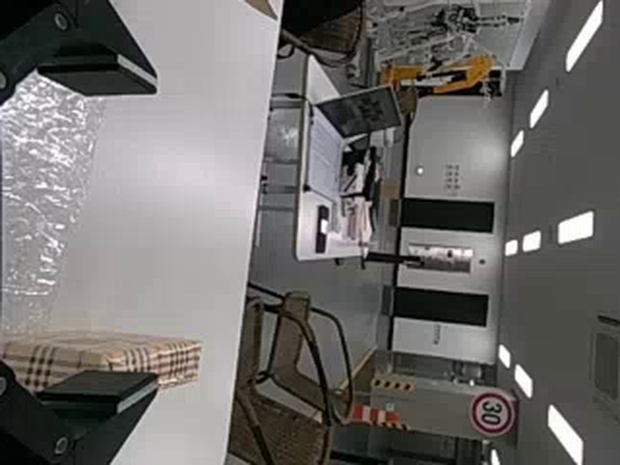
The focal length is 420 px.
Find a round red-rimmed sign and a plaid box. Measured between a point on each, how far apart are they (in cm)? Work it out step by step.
Round red-rimmed sign: pixel (491, 409), depth ≈ 447.5 cm
Plaid box: pixel (51, 355), depth ≈ 23.6 cm
Difference in the image plane ≈ 247.1 cm
Depth difference = 447.5 - 23.6 = 423.9 cm
Straight-line distance = √(difference in the image plane² + depth difference²) = √(247.1² + 423.9²) = 490.7 cm
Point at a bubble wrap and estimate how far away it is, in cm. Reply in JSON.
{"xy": [49, 117], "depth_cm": 27.4}
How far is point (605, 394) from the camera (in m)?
3.85
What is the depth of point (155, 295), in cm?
43.8
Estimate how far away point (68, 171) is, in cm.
28.9
